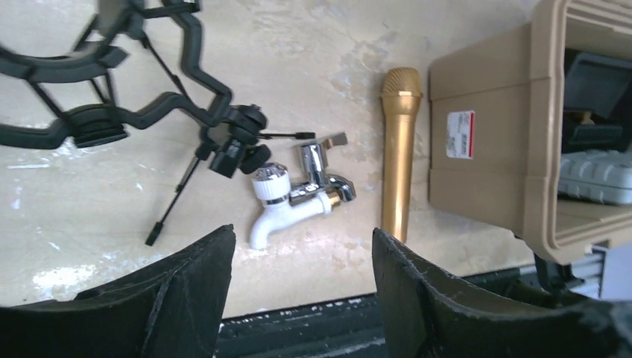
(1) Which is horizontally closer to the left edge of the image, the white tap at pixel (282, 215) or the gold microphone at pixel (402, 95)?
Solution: the white tap
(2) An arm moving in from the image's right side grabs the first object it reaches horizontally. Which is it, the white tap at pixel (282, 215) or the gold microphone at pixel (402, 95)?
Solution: the gold microphone
